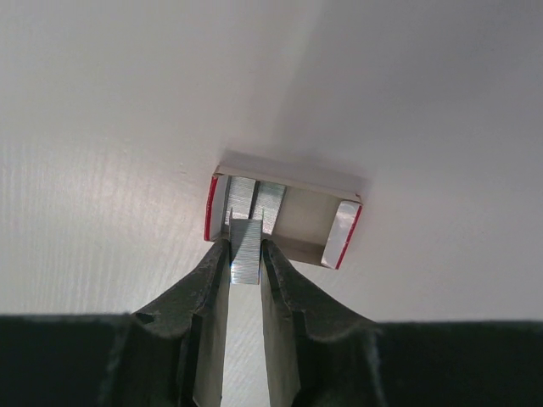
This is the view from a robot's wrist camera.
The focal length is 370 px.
<question>What depth does the camera see the spot at pixel (538, 274) at?</question>
<answer>18.4 cm.</answer>
<question>What depth does the camera see the spot at pixel (471, 71) at?</question>
<answer>14.4 cm.</answer>
<question>What depth does the camera see the spot at pixel (316, 165) at?</question>
<answer>16.7 cm.</answer>
<question>What depth does the camera see the spot at pixel (38, 197) at?</question>
<answer>18.9 cm.</answer>
<question>What depth does the camera see the spot at pixel (416, 191) at?</question>
<answer>16.9 cm.</answer>
<question>What depth does the camera see the spot at pixel (404, 164) at?</question>
<answer>16.4 cm.</answer>
<question>What's the range from the camera to the spot at pixel (344, 281)?</question>
<answer>19.7 cm.</answer>
<question>What's the length of the vector from the spot at pixel (538, 274) to the spot at pixel (416, 191)?</question>
<answer>7.7 cm.</answer>
